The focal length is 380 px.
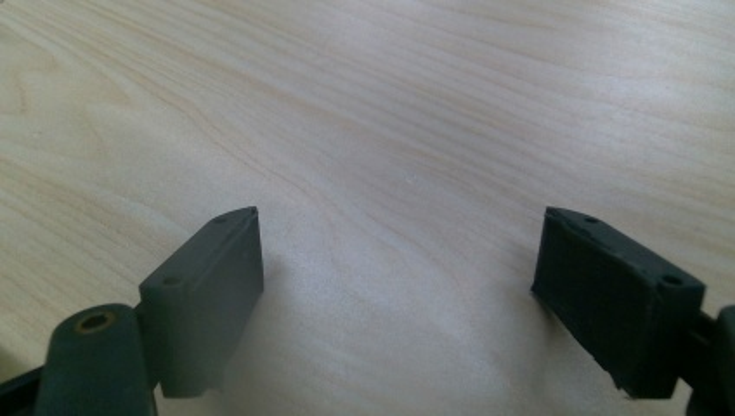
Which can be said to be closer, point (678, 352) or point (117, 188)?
point (678, 352)

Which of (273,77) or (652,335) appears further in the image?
(273,77)

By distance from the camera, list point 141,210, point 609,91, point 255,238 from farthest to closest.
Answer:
1. point 609,91
2. point 141,210
3. point 255,238

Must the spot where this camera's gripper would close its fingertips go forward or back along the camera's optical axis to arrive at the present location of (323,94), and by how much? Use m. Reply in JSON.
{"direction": "forward", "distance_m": 0.026}

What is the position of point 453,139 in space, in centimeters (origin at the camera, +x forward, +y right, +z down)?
(12.7, 2.9, -2.3)

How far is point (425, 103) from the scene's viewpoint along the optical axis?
0.136m

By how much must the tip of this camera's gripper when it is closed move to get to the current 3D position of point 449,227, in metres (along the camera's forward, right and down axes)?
(-0.001, 0.016, 0.000)

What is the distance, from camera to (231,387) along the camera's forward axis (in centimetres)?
9.1

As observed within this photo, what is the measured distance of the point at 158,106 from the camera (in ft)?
0.445

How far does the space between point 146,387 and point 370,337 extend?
59mm

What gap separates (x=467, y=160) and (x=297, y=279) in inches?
2.59

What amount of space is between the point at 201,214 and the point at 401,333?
6.9cm

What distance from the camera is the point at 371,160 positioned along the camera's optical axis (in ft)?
0.405

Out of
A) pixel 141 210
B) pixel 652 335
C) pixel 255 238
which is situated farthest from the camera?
pixel 141 210

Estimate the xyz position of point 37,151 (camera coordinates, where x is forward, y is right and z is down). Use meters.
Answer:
(0.126, -0.111, -0.018)

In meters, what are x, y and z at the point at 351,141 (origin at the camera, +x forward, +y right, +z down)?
(0.127, -0.005, -0.022)

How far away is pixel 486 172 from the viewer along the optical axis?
12.1 centimetres

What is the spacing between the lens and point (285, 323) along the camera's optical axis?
0.323 ft

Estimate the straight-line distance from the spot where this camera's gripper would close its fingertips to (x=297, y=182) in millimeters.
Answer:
34

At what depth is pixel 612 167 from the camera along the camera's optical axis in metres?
0.122

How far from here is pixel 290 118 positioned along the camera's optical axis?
13.2 cm

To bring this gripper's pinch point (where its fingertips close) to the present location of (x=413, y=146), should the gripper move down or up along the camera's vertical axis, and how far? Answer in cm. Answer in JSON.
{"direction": "up", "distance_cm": 2.7}

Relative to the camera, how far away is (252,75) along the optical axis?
0.469 ft

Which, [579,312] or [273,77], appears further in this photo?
[273,77]

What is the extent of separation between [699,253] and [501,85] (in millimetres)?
81

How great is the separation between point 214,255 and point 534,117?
0.379 ft

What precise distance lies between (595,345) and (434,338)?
37 millimetres
